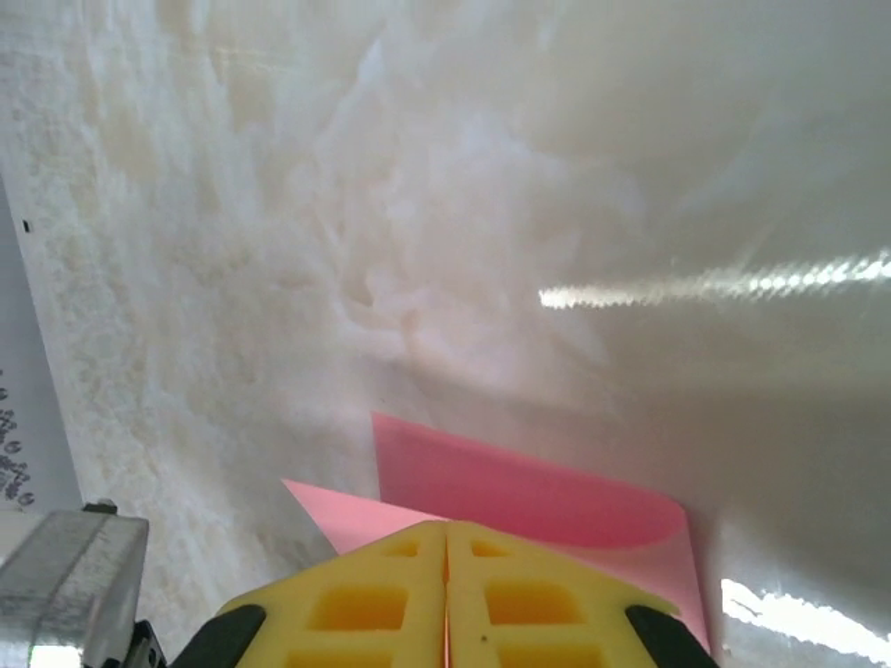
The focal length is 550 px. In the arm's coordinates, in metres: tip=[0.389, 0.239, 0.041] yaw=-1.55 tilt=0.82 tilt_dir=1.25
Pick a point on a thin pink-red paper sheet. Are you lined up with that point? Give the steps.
Thin pink-red paper sheet: at (620, 528)
Going straight down, the gripper lands at: (556, 485)
Offset right in the picture ≈ 0.015 m
Offset up in the picture ≈ -0.004 m
Picture right, in the arm's axes = (cos(yaw), sin(yaw)) = (cos(-1.55), sin(-1.55)) = (0.021, -1.000)
Picture up, in the arm's axes = (-sin(yaw), cos(yaw)) = (1.000, 0.021)
Move = offset right × picture right + offset up × picture up = 0.015 × (0.021, -1.000) + (-0.004) × (1.000, 0.021) = (-0.004, -0.015) m
Target = tip + move = (0.389, 0.239) + (-0.004, -0.015) = (0.385, 0.224) m
Distance to move = √((-0.004)² + (-0.015)²) = 0.016 m
Lined up (within 0.02 m)? 0.016 < 0.02, so yes
